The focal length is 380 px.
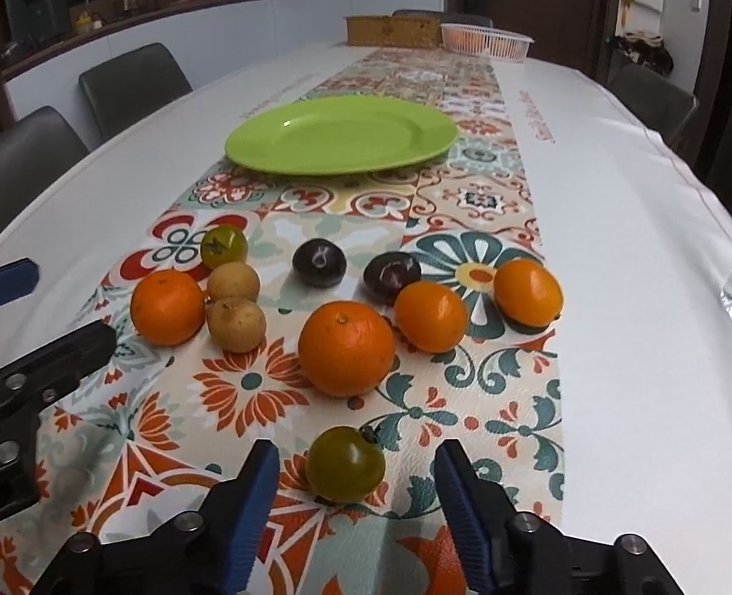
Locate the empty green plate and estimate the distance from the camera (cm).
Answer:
(342, 133), 36.4 cm

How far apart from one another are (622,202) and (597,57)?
2.252 meters

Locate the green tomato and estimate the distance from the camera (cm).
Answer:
[345,464], 11.7 cm

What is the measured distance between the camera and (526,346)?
0.178 m

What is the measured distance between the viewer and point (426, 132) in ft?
1.126

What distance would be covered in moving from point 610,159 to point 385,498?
0.442 m

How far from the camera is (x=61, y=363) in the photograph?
0.097 m

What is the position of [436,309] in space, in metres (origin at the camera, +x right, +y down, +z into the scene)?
(0.030, 0.005, 0.162)

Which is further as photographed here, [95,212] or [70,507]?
[95,212]

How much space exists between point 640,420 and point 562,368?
50 mm

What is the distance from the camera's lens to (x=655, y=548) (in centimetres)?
10.0

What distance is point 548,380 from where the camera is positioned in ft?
0.536

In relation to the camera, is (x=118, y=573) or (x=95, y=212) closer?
(x=118, y=573)

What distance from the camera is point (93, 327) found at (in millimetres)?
114

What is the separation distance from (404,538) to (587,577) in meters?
0.074

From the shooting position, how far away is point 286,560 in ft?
0.364

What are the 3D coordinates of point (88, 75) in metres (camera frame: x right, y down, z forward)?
(-0.755, -0.654, 0.731)

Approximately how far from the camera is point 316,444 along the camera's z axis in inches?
4.90

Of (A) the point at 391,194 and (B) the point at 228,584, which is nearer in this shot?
(B) the point at 228,584
